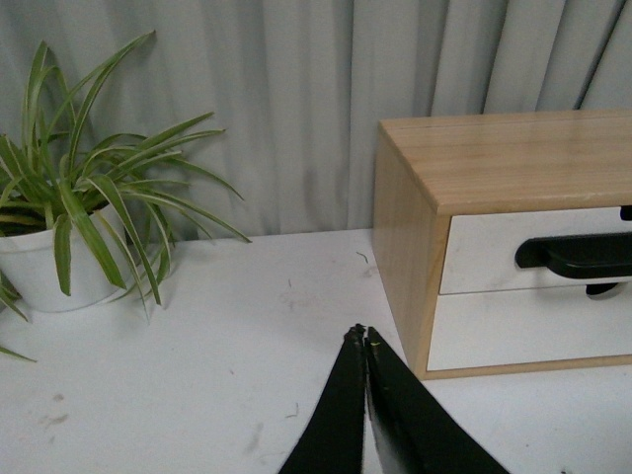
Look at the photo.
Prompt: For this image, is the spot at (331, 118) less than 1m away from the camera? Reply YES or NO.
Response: YES

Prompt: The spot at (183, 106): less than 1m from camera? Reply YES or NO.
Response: YES

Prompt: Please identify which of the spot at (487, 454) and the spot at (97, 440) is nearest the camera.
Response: spot at (487, 454)

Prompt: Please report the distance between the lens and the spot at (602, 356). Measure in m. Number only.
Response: 0.410

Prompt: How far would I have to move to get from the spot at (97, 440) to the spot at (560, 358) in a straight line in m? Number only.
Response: 0.462

